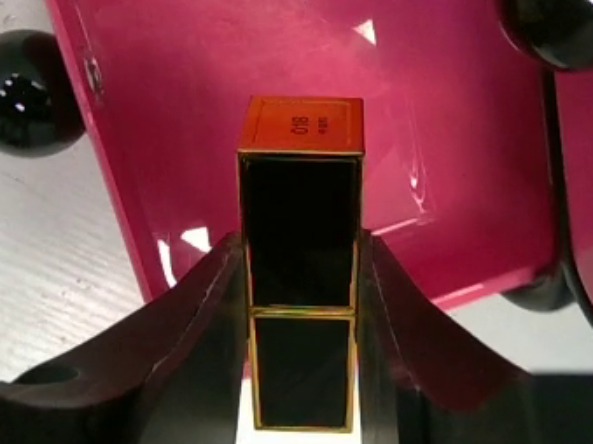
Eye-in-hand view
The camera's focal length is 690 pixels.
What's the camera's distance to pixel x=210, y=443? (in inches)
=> 4 in, roughly.
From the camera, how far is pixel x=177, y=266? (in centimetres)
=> 21 cm or so.
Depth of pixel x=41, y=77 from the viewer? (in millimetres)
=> 155 mm, roughly.
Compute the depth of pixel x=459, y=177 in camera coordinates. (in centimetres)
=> That's 21 cm.
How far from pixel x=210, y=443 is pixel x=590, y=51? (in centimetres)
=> Around 9 cm, point to point.
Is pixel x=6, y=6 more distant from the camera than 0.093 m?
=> Yep
